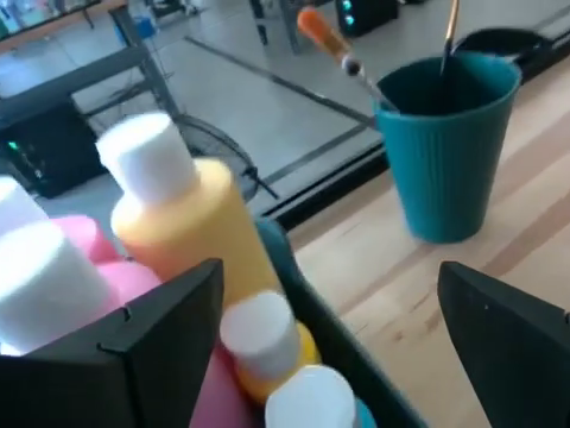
Q1. Is the spot at <82, 139> located more distant from the camera compared to the spot at <305, 168>?
A1. yes

Q2. which is deeper the spot at <169, 131> or the spot at <271, 203>
A2. spot at <271, 203>

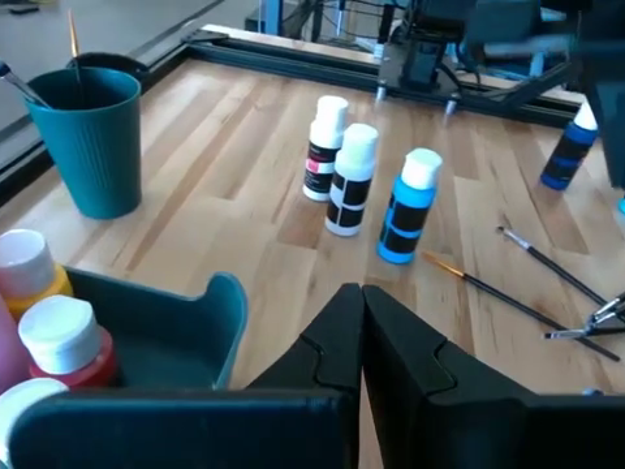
Q3. Is the spot at <410, 269> located more distant from the camera compared to the spot at <395, 57>?
A3. no

Q4. which is deeper the spot at <68, 147> or the spot at <388, 442>
A4. spot at <68, 147>

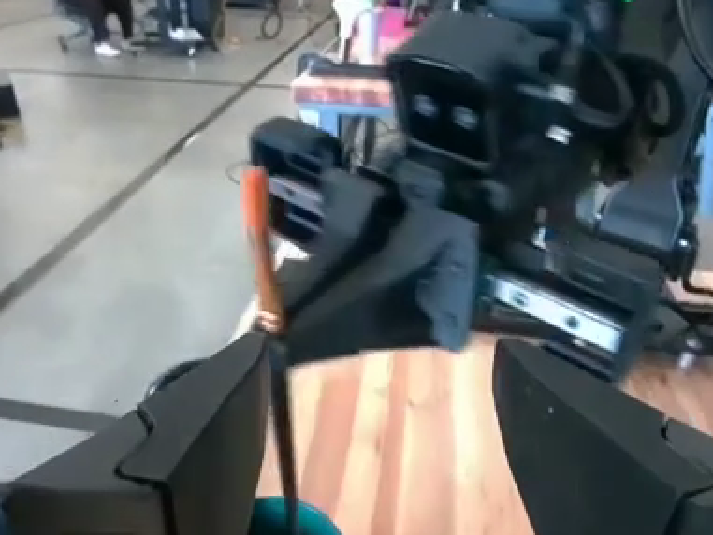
Q5. Is the spot at <163, 378> located more distant from the camera compared to the spot at <77, 75>?
A5. no

Q6. which is deeper the spot at <337, 285> or the spot at <101, 264>
A6. spot at <101, 264>

